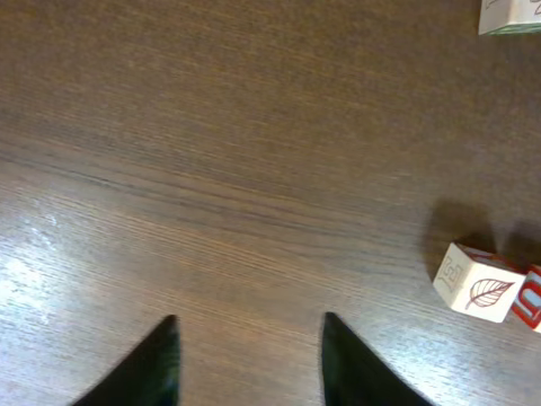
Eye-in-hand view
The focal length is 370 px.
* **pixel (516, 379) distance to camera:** 25.3 centimeters
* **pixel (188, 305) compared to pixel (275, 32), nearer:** pixel (275, 32)
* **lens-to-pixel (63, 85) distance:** 21.8 centimeters
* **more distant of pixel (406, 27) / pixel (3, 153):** pixel (3, 153)
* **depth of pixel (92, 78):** 21.6 centimeters
